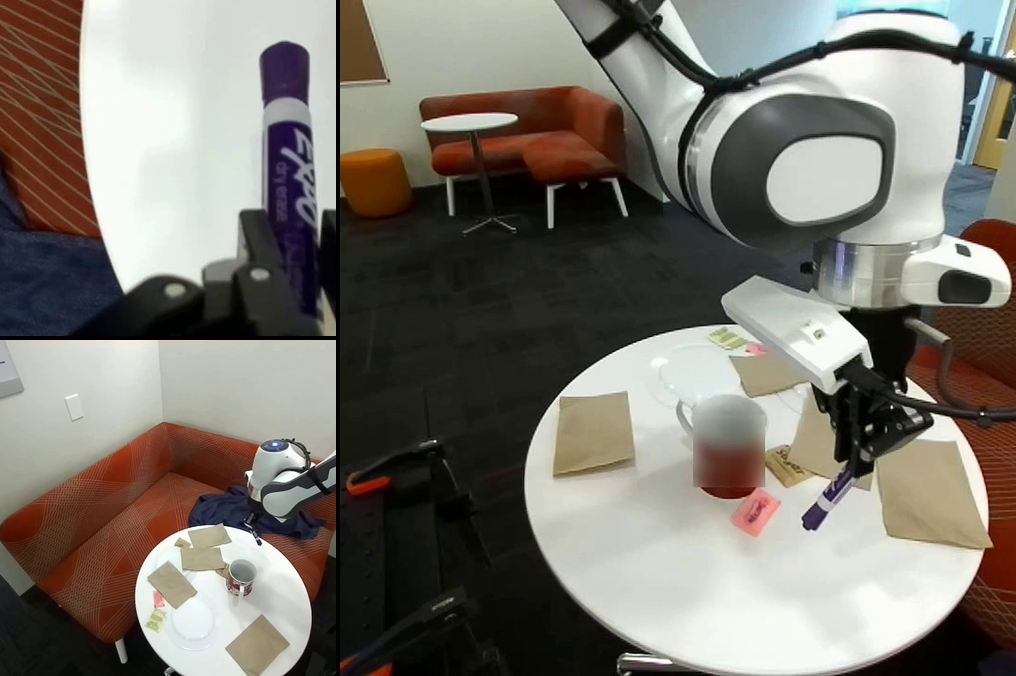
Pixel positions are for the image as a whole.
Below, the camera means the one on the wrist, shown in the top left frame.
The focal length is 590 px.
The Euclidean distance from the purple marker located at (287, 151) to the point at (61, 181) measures 463 mm.
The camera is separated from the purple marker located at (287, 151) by 183 mm.
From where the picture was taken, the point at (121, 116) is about 317 mm away.
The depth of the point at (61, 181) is 622 mm.
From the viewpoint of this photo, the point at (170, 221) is 334 mm away.
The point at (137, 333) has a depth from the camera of 105 mm.
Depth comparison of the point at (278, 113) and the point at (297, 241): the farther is the point at (278, 113).
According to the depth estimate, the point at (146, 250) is 342 mm from the camera.
